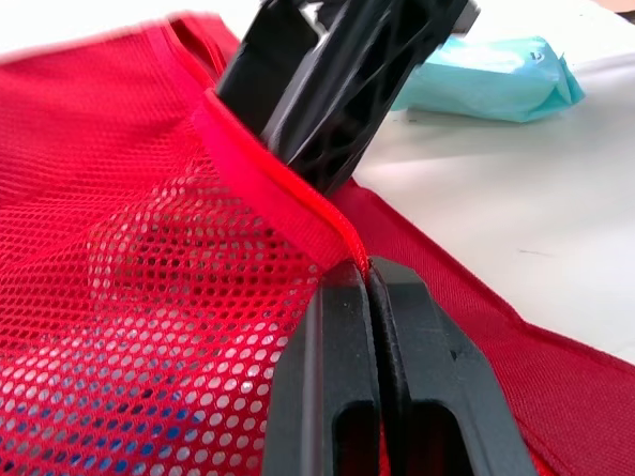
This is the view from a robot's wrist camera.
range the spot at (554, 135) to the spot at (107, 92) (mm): 211
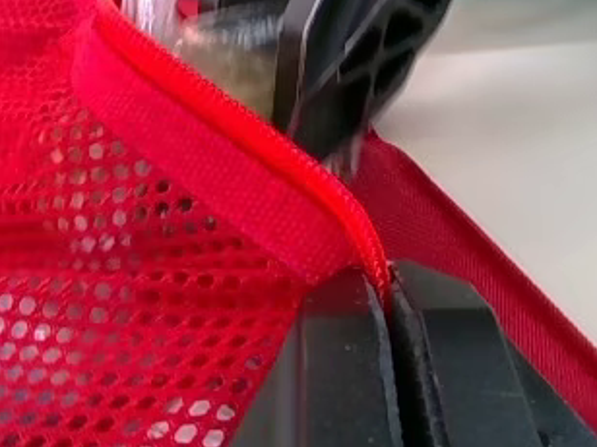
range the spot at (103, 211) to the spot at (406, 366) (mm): 66
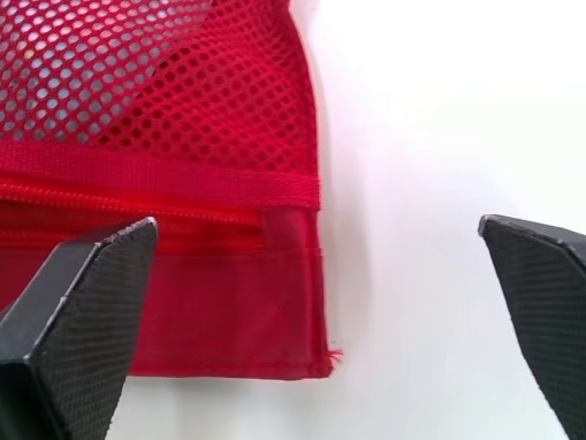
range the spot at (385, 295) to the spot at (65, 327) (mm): 89
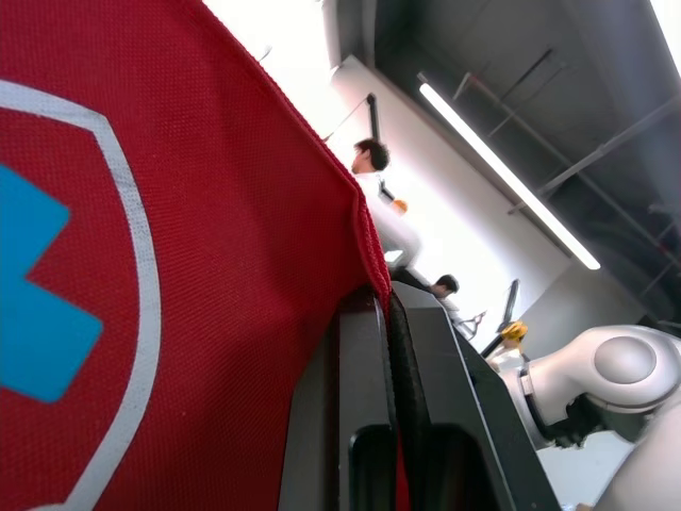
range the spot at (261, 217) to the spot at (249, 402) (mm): 44
